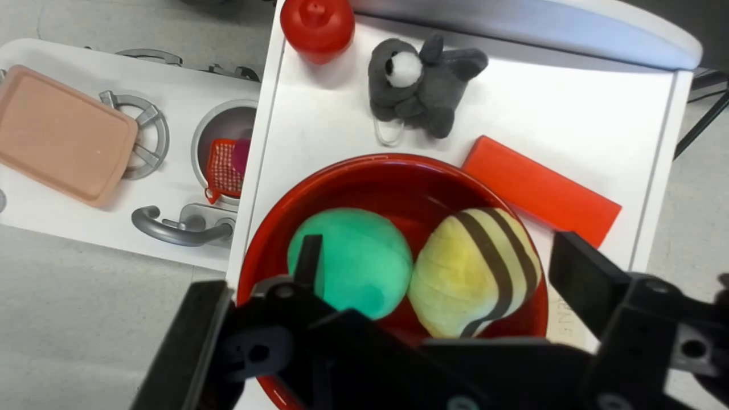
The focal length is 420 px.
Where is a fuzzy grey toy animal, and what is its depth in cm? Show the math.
Position in the image: (418, 81)
Endpoints: (369, 64), (462, 94)
Span in pixels = √((462 − 369)² + (94 − 64)²) = 98 px
Physical span ≈ 5.6 cm
Depth = focal length × physical span / span in pixels = 420 × 5.6 / 98 = 24.0 cm
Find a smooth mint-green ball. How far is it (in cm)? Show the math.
Position in the image: (365, 257)
Endpoints: (304, 222), (404, 295)
Span in pixels = √((404 − 304)² + (295 − 222)²) = 124 px
Physical span ≈ 6.4 cm
Depth = focal length × physical span / span in pixels = 420 × 6.4 / 124 = 21.7 cm
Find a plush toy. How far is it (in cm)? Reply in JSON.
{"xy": [476, 274], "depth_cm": 18.1}
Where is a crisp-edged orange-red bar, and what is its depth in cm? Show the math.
Position in the image: (548, 195)
Endpoints: (468, 156), (609, 228)
Span in pixels = √((609 − 468)² + (228 − 156)²) = 158 px
Physical span ≈ 9.3 cm
Depth = focal length × physical span / span in pixels = 420 × 9.3 / 158 = 24.7 cm
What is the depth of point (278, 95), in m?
0.27
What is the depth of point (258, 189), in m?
0.27
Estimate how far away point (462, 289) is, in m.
0.19
